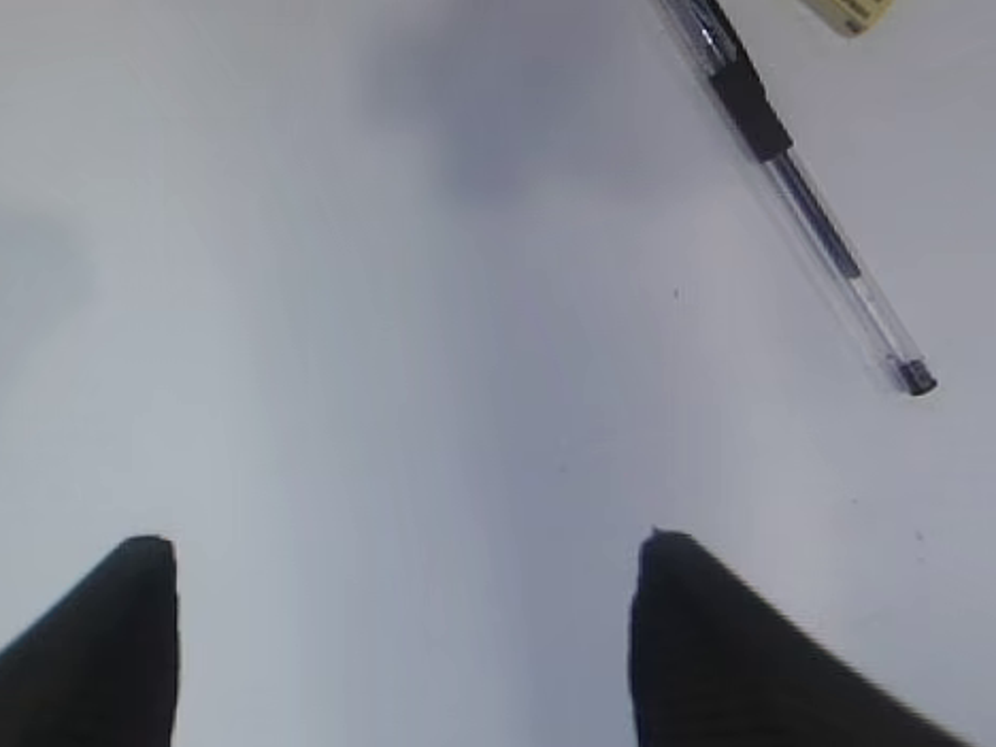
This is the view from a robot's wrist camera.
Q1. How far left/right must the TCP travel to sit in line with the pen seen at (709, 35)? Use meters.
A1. Right: 0.089 m

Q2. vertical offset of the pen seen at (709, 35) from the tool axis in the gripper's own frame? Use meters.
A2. Up: 0.045 m

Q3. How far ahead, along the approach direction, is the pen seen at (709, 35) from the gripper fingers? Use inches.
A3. 8.4 in

